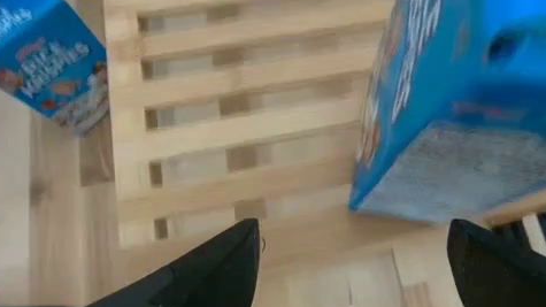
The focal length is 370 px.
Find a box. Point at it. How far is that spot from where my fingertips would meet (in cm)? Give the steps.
Where the fingertips would meet: at (356, 236), depth: about 10.9 cm
Box: at (22, 41), depth: about 24.5 cm
Ahead = object depth - fingertip depth = 24.5 - 10.9 = 13.6 cm
Right of the fingertips: about -21.1 cm
Down from the fingertips: about -10.7 cm
Total distance = sqrt(ahead^2 + right^2 + down^2) = sqrt(13.6^2 + (-21.1)^2 + (-10.7)^2) = 27.3 cm
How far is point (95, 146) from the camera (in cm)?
34.7
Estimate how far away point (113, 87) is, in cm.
18.0
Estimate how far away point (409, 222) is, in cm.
17.0
